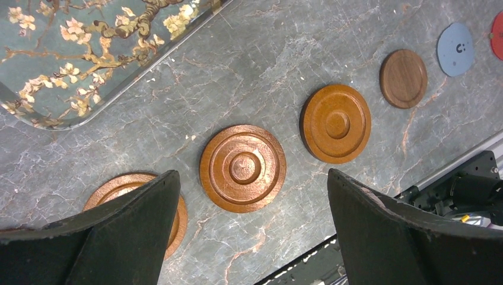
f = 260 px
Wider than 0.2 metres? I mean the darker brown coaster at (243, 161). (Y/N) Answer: N
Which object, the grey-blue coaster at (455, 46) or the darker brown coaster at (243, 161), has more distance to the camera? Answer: The grey-blue coaster
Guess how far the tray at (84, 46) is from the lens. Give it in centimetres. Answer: ~26.2 centimetres
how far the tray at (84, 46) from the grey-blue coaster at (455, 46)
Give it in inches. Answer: ~21.2 inches
